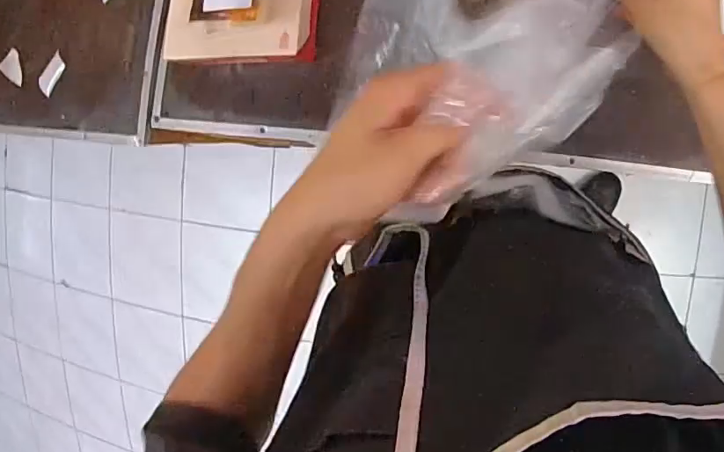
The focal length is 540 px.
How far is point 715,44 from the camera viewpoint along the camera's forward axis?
277mm

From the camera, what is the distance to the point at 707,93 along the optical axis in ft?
0.914

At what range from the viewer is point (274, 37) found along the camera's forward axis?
574 millimetres

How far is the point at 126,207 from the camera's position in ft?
5.413

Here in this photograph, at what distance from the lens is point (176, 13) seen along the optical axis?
1.960 ft

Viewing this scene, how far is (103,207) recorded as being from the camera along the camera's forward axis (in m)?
1.667

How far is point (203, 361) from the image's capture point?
34.4 cm

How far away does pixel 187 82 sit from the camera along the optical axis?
666 mm
